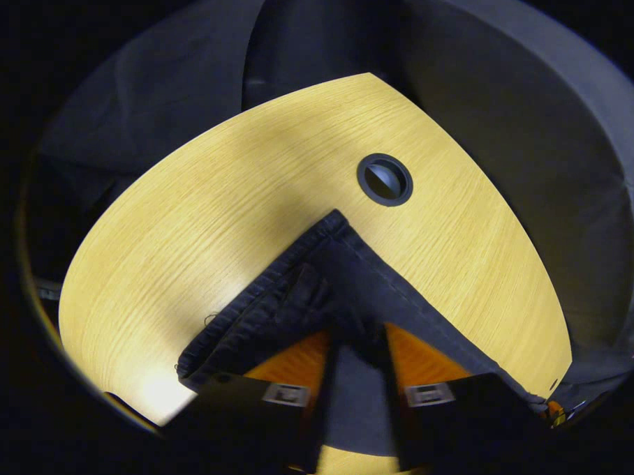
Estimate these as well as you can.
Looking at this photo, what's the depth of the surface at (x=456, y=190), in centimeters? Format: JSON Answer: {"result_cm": 24.4}
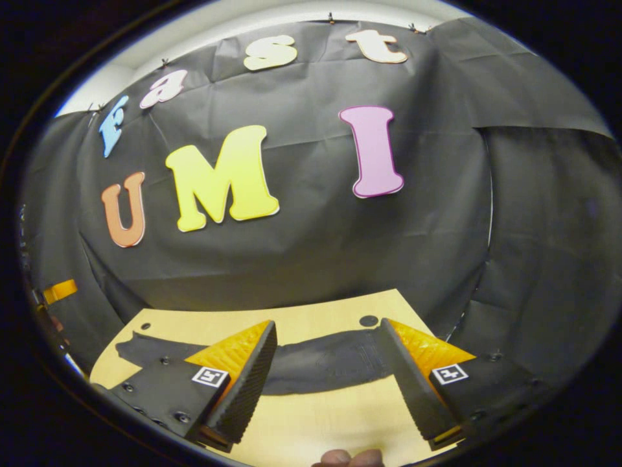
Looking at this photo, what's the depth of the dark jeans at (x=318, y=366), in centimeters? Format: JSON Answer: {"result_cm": 37.1}
